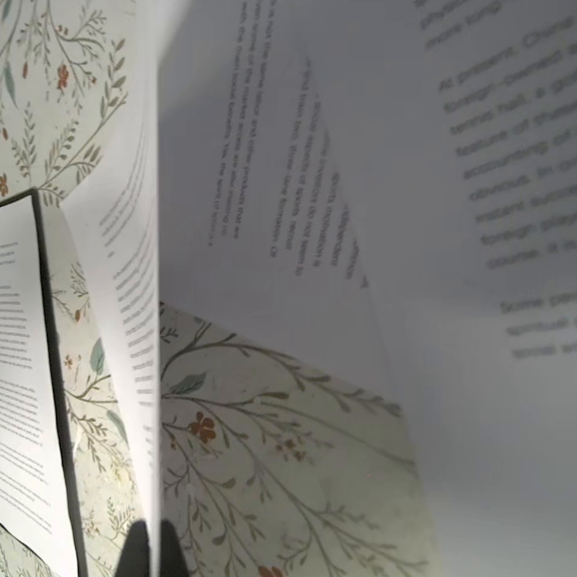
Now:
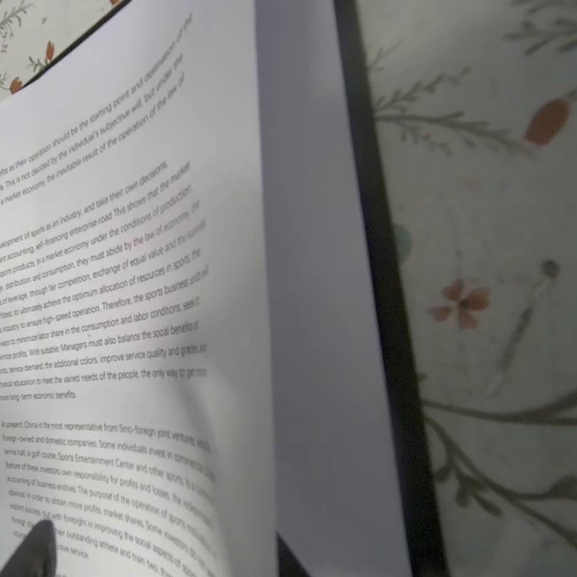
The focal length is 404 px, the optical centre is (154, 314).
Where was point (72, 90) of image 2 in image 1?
out of view
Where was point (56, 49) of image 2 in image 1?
out of view
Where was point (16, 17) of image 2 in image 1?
out of view
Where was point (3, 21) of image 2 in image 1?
out of view
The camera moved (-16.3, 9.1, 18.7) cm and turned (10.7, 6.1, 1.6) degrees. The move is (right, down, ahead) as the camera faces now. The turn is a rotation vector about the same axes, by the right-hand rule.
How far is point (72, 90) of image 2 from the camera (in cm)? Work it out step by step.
Match in image 1: out of view, so can't triangulate
Estimated depth ≈ 16.7 cm
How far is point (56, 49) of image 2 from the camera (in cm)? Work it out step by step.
Match in image 1: out of view, so can't triangulate
Estimated depth ≈ 17.8 cm
